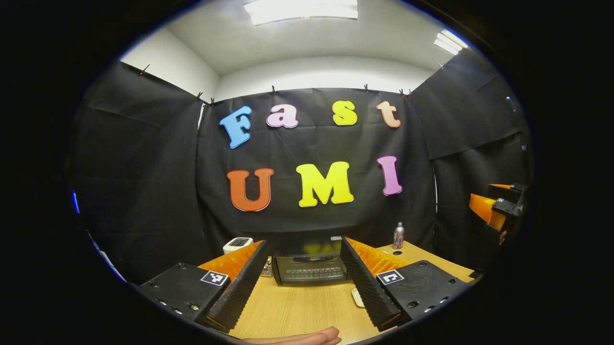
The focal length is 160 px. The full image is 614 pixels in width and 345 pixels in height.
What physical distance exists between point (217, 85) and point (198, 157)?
140.7cm

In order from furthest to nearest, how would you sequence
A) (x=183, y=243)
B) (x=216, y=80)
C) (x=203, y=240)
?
(x=216, y=80) → (x=203, y=240) → (x=183, y=243)

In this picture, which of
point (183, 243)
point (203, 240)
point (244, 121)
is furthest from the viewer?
point (244, 121)

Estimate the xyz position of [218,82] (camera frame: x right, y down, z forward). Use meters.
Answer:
(-1.166, -1.440, 1.444)

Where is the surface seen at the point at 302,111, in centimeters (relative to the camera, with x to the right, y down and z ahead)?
(-1.8, -52.6, 100.8)

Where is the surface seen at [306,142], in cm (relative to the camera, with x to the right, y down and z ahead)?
(0.8, -24.7, 96.8)

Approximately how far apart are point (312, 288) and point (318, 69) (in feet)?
7.00

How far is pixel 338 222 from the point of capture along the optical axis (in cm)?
83.3

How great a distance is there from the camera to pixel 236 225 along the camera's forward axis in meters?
0.82

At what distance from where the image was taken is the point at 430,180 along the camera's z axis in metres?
0.82

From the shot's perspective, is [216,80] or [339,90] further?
[216,80]

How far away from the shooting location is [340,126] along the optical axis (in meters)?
0.99

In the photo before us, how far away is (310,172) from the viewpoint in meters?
0.92

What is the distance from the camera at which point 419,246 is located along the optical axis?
2.446 ft

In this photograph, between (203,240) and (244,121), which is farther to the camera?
(244,121)

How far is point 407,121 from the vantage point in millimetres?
929

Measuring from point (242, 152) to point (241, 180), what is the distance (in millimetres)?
217

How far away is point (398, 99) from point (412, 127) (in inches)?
12.54

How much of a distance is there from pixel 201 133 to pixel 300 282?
1157mm

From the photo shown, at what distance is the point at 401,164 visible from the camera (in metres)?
0.88

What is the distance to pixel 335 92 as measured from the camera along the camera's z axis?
1.04m

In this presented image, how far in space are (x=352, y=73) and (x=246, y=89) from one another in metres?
1.21
